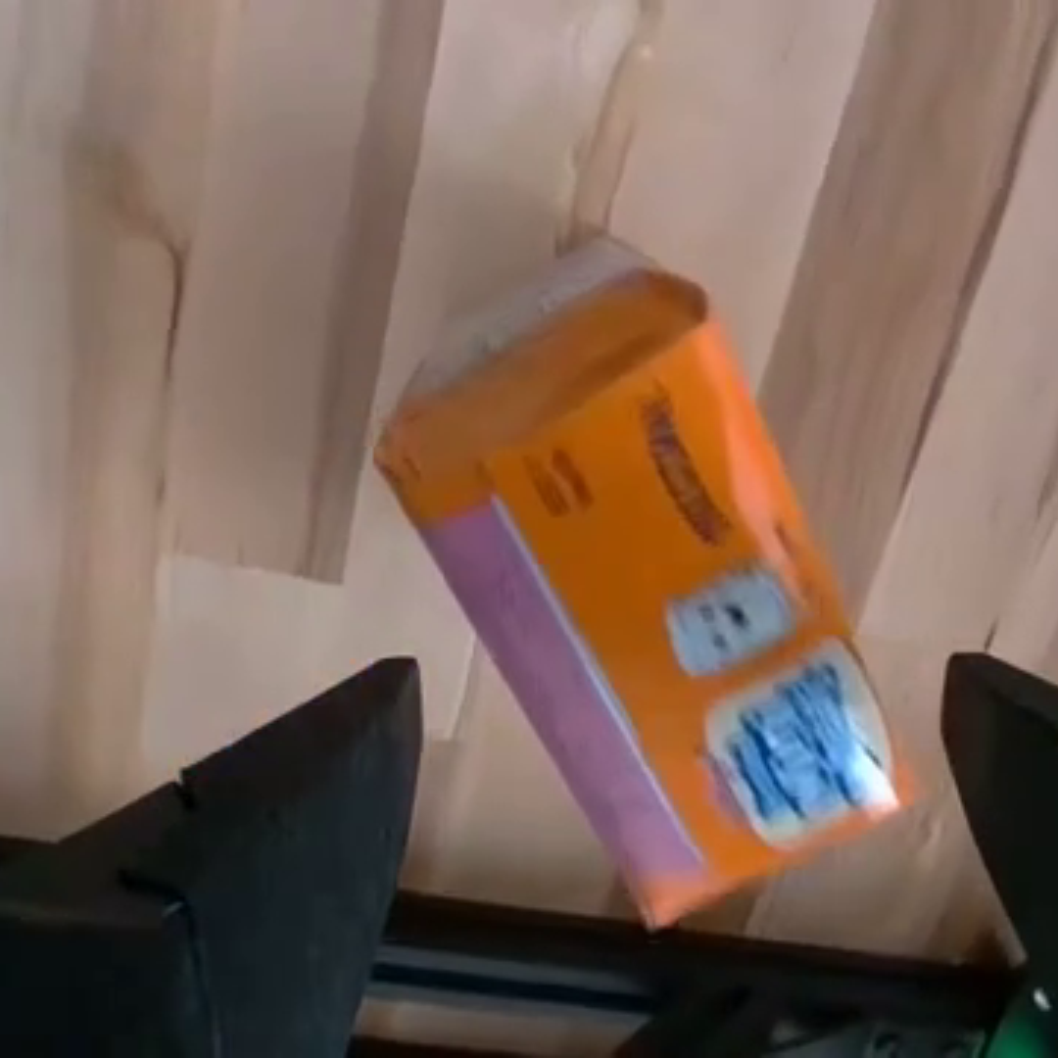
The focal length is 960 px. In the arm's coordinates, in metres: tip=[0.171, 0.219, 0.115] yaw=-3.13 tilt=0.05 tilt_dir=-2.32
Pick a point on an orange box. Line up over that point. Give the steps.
Orange box: at (648, 574)
Spot straight below the gripper: (694, 686)
Error right in the image ≈ -0.006 m
Error up in the image ≈ 0.014 m
Image right, in the arm's axes = (cos(yaw), sin(yaw)) = (cos(-3.13), sin(-3.13)) = (-1.000, -0.012)
Image up, in the arm's axes = (-sin(yaw), cos(yaw)) = (0.012, -1.000)
Move = error right * image right + error up * image up = -0.006 * (-1.000, -0.012) + 0.014 * (0.012, -1.000) = (0.006, -0.014) m
Target = tip + move = (0.171, 0.219) + (0.006, -0.014) = (0.177, 0.205) m
Distance to move = sqrt(0.006^2 + (-0.014)^2) = 0.015 m
Lined up to begin with (within 0.02 m)? 0.015 < 0.02, so yes
